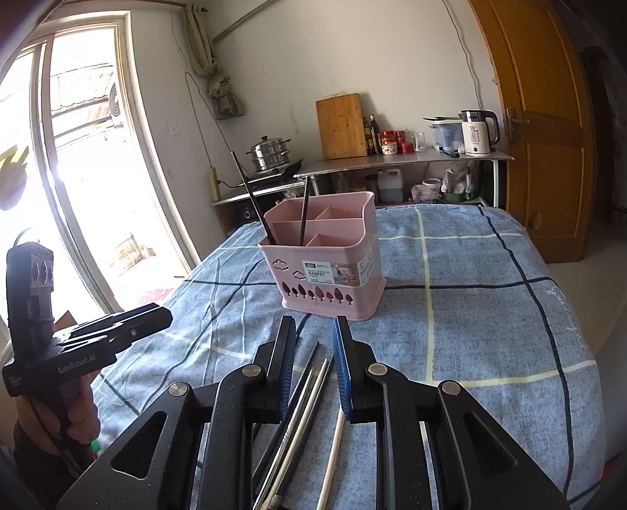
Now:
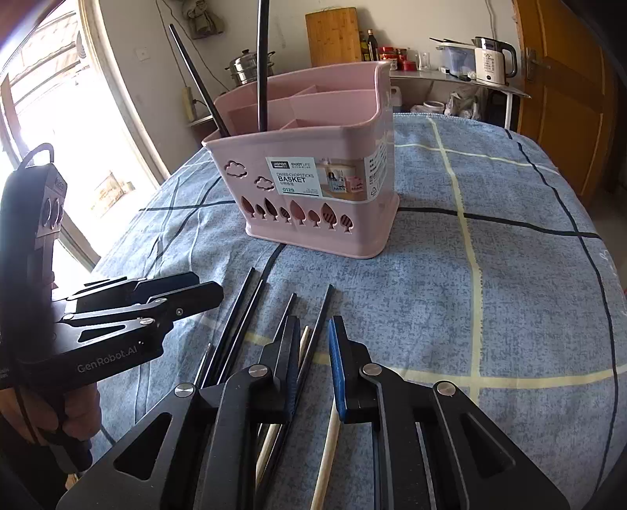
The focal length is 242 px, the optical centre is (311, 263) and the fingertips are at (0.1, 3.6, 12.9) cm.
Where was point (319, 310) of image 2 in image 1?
[333, 350]
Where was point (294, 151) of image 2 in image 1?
[318, 258]
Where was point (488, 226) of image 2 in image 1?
[446, 292]
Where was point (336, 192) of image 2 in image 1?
[342, 282]
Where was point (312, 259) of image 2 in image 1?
[328, 322]
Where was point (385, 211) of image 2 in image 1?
[376, 289]
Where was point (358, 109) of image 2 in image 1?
[354, 231]
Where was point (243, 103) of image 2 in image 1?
[283, 219]
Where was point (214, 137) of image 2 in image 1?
[265, 242]
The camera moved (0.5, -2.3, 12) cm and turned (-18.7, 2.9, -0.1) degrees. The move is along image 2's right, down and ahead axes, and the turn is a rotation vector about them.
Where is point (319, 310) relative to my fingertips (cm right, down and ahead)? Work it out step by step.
In image 1: (333, 350)
Lens distortion: too large to triangulate
Depth by eye ~ 16.8 cm
Right of the camera = (x - centre x) * depth / focal length = (319 - 311) * 16.8 / 242 = 0.6 cm
Down from the camera = (y - centre y) * depth / focal length = (310 - 263) * 16.8 / 242 = 3.3 cm
Offset = (right, down, depth) - fingertips = (0.6, 3.3, 16.8) - (0.1, 3.6, 12.9) = (0.5, -0.3, 3.9) cm
Would closing now pinch that exact spot? no
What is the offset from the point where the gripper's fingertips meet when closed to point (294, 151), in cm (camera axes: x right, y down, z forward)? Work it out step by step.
In image 1: (318, 258)
Lens distortion: too large to triangulate
Depth by eye ~ 14.1 cm
Right of the camera ~ -1.1 cm
Down from the camera ~ -7.1 cm
Offset = (right, down, depth) - fingertips = (-1.1, -7.1, 14.1) - (0.1, 3.6, 12.9) = (-1.2, -10.7, 1.2) cm
Would closing now pinch that exact spot? no
